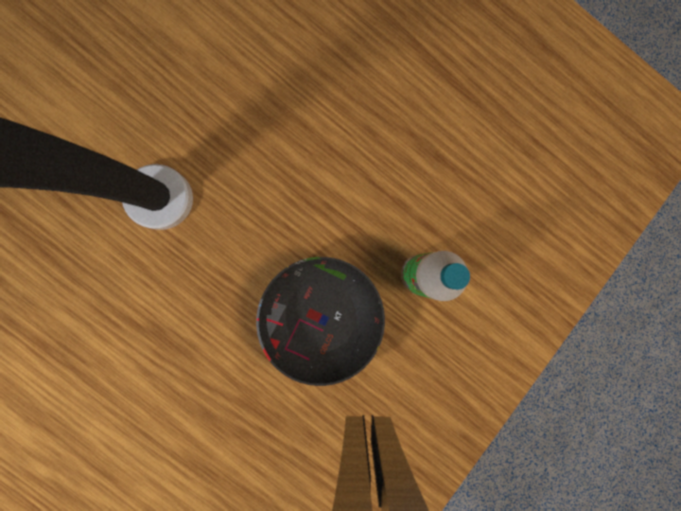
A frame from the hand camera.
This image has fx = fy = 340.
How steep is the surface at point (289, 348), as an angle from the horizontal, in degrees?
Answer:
35
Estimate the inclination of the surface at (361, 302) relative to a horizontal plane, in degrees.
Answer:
35
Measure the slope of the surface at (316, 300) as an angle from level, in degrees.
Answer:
0
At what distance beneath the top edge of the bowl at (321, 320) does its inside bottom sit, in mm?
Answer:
44
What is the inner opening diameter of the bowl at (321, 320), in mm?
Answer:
165
